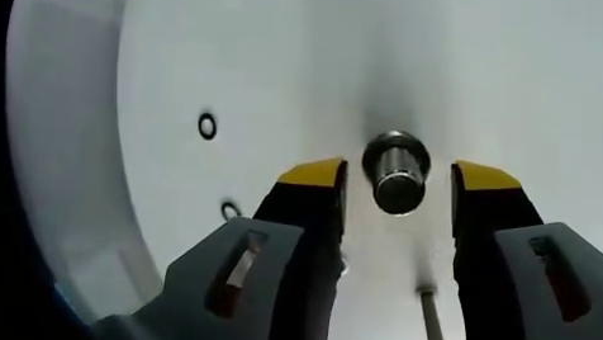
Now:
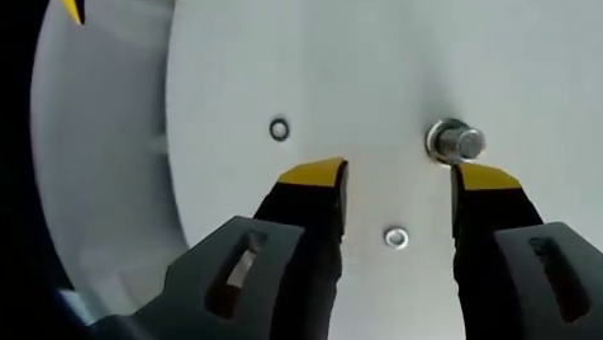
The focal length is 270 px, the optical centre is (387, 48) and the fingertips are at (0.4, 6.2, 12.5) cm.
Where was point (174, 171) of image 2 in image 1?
[125, 162]
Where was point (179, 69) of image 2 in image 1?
[131, 56]
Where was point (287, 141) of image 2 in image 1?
[214, 139]
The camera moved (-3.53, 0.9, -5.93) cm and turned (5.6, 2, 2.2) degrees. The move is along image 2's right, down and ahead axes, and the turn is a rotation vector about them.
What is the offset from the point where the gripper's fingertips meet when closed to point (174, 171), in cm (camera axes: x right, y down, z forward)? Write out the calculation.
Match in image 1: (125, 162)
Lens distortion: too large to triangulate
Estimated depth: about 18.1 cm
Right of the camera: about -21.0 cm
Down from the camera: about 12.1 cm
Offset = (right, down, depth) - fingertips = (-21.0, 12.1, 18.1) - (0.4, 6.2, 12.5) = (-21.4, 5.9, 5.6) cm
Between the fingers? no
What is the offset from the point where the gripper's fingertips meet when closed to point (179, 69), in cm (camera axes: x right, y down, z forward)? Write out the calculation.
Match in image 1: (131, 56)
Lens distortion: too large to triangulate
Estimated depth: about 21.4 cm
Right of the camera: about -21.2 cm
Down from the camera: about 2.1 cm
Offset = (right, down, depth) - fingertips = (-21.2, 2.1, 21.4) - (0.4, 6.2, 12.5) = (-21.6, -4.1, 8.9) cm
Between the fingers? no
